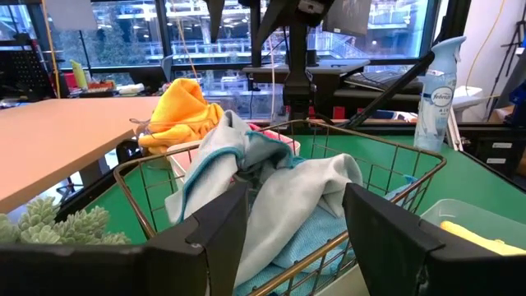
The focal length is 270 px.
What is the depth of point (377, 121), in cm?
81.2
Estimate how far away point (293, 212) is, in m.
0.235
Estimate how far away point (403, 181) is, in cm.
49.1
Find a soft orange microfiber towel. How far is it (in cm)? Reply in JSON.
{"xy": [185, 117], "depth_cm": 55.8}
